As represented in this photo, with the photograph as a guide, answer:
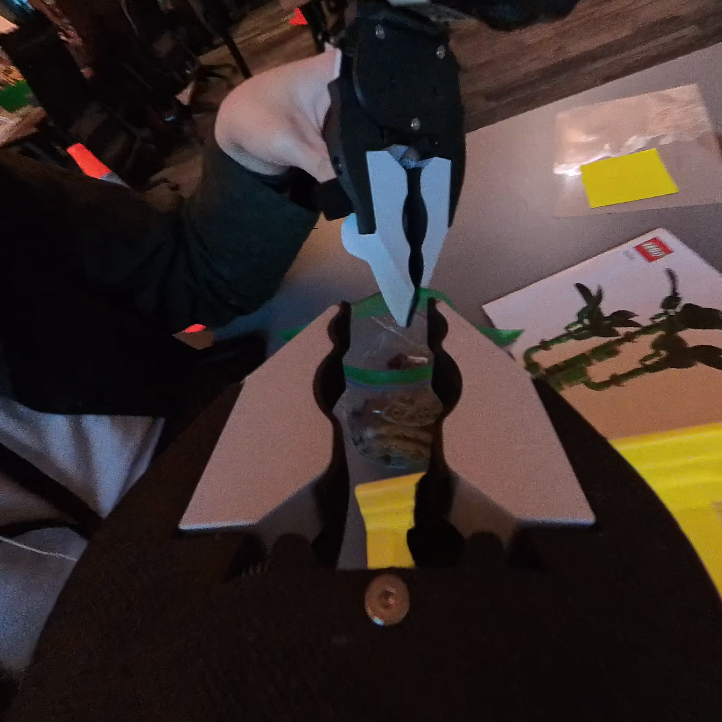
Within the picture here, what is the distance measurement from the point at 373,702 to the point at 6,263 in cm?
39.5

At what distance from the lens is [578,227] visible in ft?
1.156

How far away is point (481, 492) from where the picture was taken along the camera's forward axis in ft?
0.222

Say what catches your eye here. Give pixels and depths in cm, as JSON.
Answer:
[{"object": "yellow card", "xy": [627, 178], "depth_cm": 36.0}]

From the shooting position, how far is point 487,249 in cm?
38.3

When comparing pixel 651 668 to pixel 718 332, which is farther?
pixel 718 332

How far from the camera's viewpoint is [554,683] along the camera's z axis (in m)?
0.044

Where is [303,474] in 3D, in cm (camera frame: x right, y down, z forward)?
(-1.0, 2.1, 7.4)

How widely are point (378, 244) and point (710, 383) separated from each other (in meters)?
0.249

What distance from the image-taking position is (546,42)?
6.457 ft

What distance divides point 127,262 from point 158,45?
11.304ft

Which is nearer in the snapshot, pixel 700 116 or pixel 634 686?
pixel 634 686

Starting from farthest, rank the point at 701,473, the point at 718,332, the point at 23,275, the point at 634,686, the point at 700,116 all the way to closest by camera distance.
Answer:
the point at 700,116 > the point at 23,275 > the point at 718,332 > the point at 701,473 > the point at 634,686

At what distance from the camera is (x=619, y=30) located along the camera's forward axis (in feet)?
5.749

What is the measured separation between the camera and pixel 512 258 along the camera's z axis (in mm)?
365

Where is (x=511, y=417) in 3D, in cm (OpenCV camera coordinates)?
(3.4, 1.2, 8.2)

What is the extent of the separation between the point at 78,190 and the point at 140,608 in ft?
1.358

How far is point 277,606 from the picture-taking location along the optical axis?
53mm
